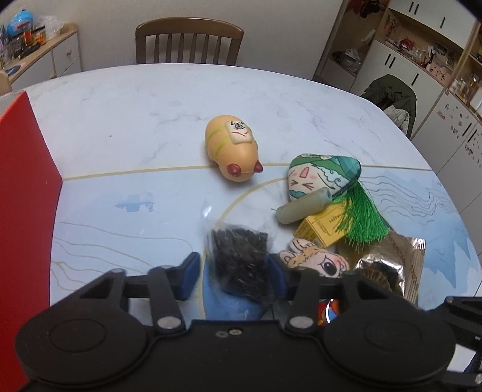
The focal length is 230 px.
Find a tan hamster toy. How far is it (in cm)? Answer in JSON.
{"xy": [231, 146], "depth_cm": 19.1}
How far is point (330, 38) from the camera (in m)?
2.11
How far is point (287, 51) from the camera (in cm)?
96.8
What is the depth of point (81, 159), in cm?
20.0
